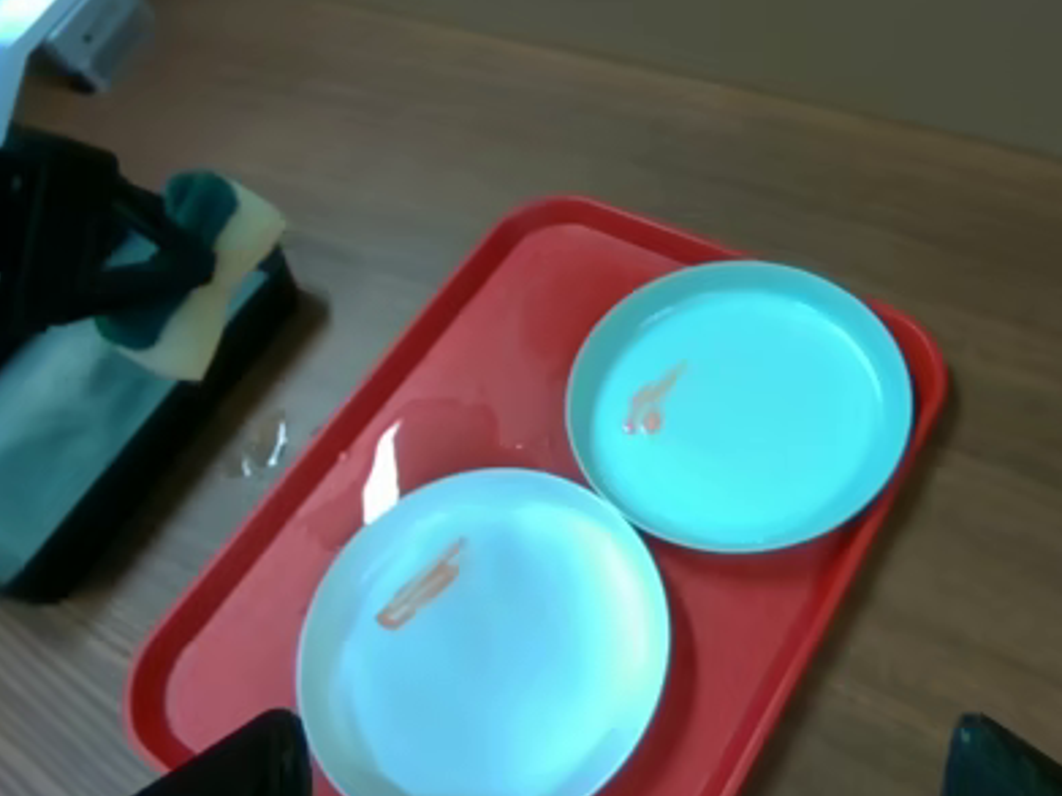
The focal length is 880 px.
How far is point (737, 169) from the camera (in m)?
0.590
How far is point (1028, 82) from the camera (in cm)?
52.3
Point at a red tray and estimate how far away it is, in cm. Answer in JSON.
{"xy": [465, 384], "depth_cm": 52.9}
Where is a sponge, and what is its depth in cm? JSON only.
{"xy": [164, 335], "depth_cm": 37.4}
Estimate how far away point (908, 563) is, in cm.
43.8
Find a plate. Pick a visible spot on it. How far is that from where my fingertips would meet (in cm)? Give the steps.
Where the fingertips would meet: at (622, 755), depth: about 9.5 cm
Plate: at (484, 634), depth: about 44.4 cm
Ahead = object depth - fingertip depth = 44.4 - 9.5 = 34.9 cm
Right of the fingertips: about -7.0 cm
Down from the fingertips: about 6.7 cm
Total distance = sqrt(ahead^2 + right^2 + down^2) = sqrt(34.9^2 + (-7.0)^2 + 6.7^2) = 36.2 cm
